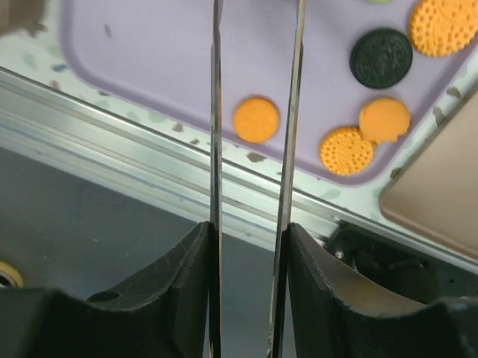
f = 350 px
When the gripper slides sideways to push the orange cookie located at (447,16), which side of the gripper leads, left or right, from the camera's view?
right
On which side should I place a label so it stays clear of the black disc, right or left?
left
